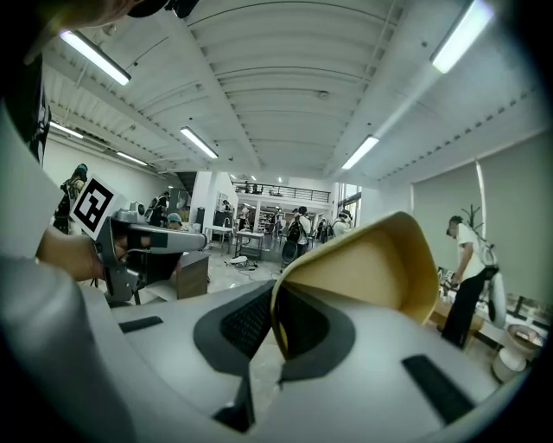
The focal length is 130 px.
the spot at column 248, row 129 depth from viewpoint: 2.11 meters
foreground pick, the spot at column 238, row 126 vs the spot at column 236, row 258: the spot at column 238, row 126
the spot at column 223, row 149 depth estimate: 2.91 meters
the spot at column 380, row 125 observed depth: 1.41 meters
